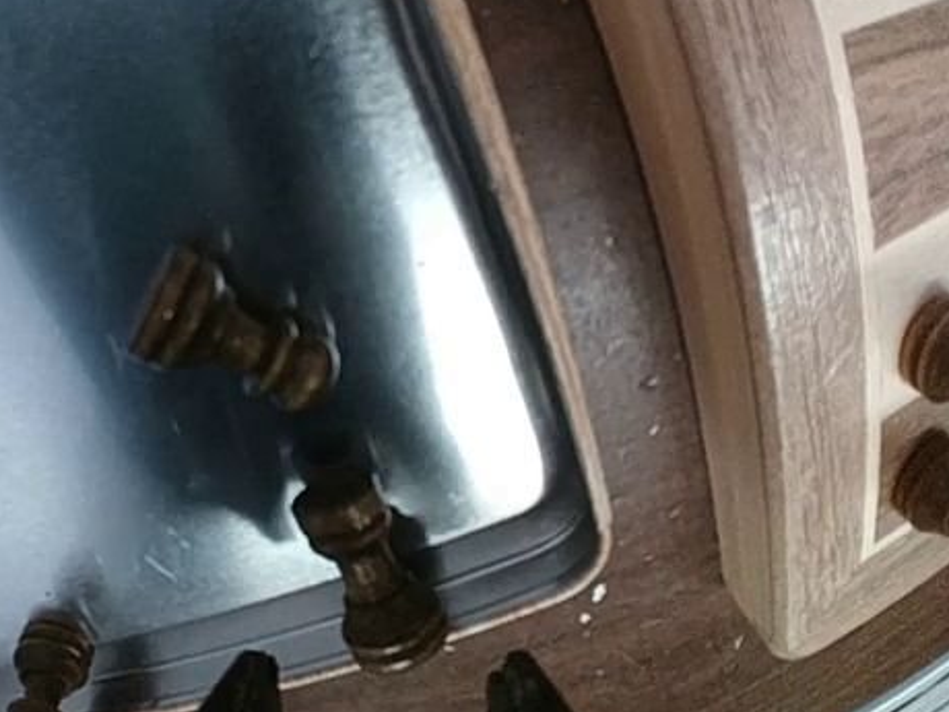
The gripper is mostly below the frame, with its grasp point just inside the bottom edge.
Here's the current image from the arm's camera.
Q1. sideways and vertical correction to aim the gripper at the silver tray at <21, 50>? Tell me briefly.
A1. Shift it 0.049 meters left and 0.087 meters up.

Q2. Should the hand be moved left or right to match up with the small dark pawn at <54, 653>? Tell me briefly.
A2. My answer: left.

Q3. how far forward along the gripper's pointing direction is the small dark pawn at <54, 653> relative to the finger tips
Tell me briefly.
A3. Close to 0.014 meters.

